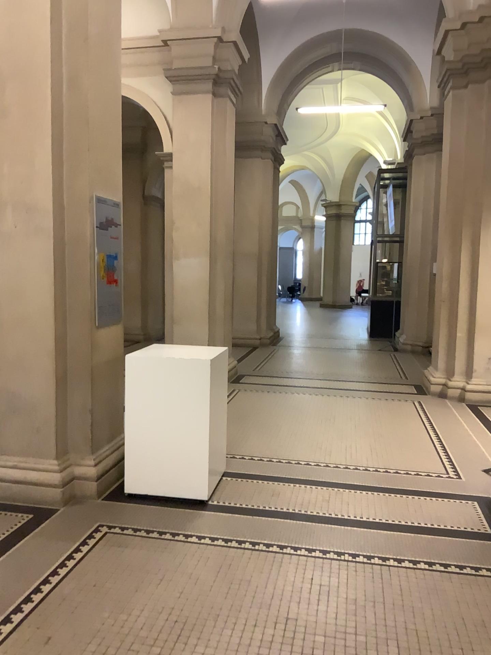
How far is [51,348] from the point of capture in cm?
370

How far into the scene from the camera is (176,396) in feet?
12.1

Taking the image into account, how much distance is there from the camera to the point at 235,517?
3.51 metres

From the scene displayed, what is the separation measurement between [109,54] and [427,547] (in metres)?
3.73

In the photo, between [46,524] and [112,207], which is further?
[112,207]

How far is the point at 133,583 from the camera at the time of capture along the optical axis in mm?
2730

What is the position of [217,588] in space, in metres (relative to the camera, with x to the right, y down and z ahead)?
(-0.13, 1.32, 2.70)

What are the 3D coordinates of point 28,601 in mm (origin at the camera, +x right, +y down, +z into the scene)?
(-1015, 1317, 2564)

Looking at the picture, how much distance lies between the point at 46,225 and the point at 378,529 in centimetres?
289

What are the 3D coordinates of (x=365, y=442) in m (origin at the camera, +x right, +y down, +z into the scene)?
(1.09, 1.10, 4.93)

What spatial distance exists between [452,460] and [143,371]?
105 inches

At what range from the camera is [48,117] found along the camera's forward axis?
3.54 meters

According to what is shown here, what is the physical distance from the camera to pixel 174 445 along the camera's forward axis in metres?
3.72

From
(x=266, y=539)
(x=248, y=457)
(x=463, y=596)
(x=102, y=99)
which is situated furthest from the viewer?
(x=248, y=457)

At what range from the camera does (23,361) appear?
12.3 feet

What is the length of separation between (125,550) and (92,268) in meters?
1.88

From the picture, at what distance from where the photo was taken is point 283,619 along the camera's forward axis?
8.13 ft

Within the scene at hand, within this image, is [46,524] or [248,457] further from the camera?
[248,457]

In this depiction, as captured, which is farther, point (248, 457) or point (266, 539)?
point (248, 457)

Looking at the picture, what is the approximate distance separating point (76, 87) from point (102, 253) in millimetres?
1103

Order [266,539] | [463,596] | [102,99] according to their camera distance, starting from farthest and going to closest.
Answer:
1. [102,99]
2. [266,539]
3. [463,596]

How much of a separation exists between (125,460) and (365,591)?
184 centimetres

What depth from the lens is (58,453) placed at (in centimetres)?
375
